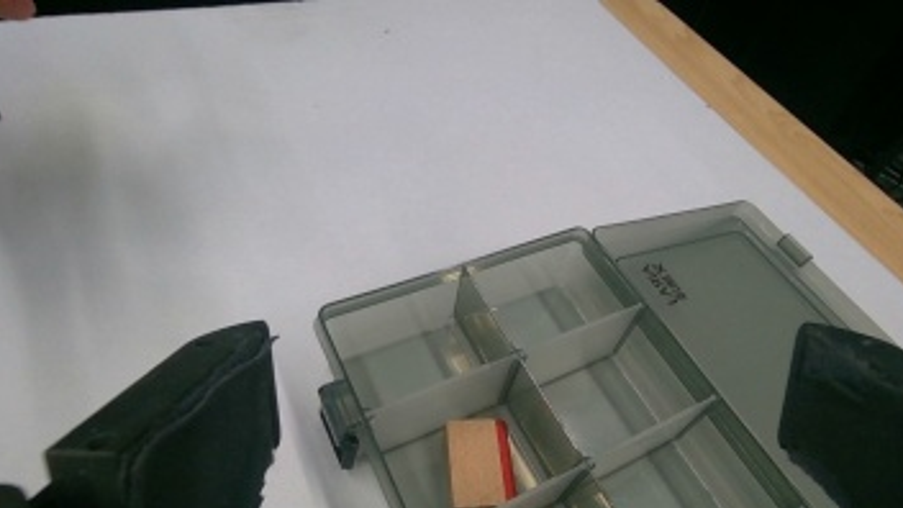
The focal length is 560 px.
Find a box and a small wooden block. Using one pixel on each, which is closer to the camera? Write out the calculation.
Box: pixel (601, 337), depth ≈ 24.6 cm
Small wooden block: pixel (478, 440), depth ≈ 22.3 cm
Comparison: 22.3 < 24.6
Answer: small wooden block
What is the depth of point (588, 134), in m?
0.38
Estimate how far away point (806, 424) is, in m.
0.08
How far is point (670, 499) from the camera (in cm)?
23.5
